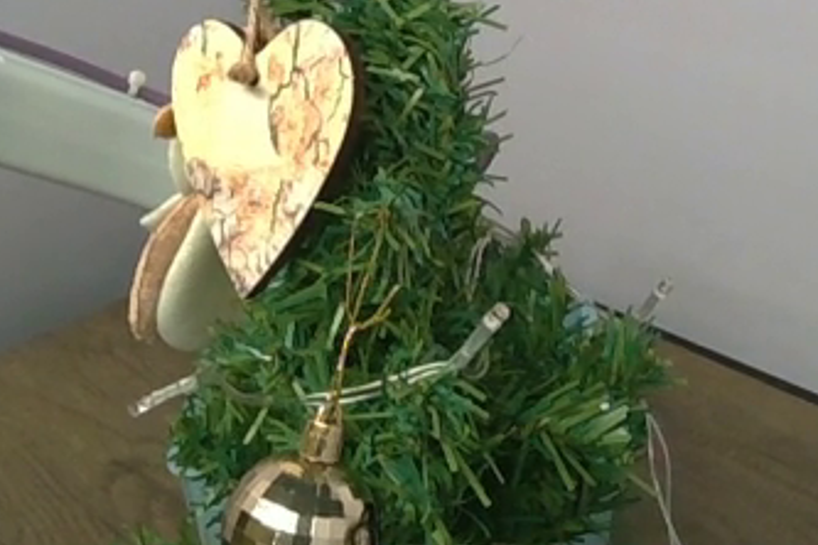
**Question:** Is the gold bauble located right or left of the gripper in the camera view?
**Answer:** Left.

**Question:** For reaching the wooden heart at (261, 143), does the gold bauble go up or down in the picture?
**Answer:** Up.

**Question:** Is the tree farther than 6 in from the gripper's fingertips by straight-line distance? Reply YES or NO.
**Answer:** YES.

